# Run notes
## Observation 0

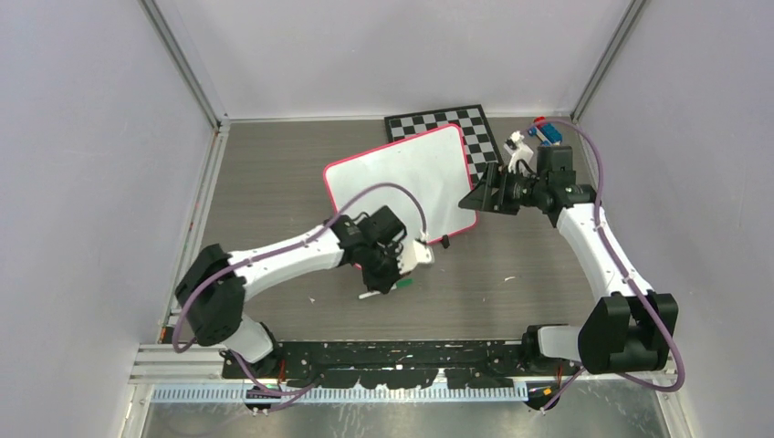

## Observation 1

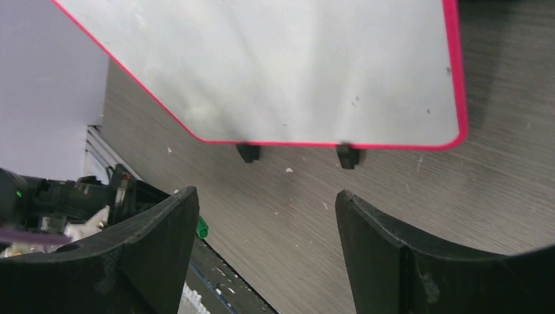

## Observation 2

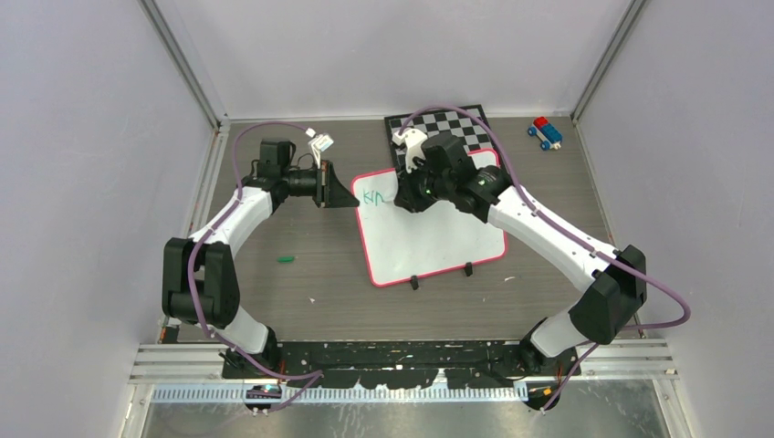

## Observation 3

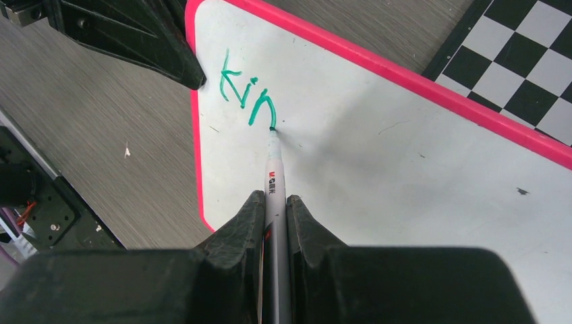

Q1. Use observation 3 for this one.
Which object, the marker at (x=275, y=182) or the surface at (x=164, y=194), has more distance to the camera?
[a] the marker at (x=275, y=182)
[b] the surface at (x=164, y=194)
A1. b

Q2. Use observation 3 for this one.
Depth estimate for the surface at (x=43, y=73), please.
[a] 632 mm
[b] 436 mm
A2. b

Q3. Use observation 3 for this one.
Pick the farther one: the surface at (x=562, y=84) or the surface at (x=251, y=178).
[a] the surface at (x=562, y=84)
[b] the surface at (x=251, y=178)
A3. a

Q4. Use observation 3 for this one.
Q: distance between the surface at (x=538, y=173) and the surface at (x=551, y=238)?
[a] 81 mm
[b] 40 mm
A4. b

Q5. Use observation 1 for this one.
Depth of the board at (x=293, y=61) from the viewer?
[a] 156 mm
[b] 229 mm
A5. b

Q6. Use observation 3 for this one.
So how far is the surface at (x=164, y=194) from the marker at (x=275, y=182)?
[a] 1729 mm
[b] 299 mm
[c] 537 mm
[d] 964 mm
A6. b

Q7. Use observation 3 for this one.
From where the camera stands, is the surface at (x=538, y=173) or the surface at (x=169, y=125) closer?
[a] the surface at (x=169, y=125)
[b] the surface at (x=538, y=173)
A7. b

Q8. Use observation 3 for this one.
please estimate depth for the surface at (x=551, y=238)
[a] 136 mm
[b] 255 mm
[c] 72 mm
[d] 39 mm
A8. a

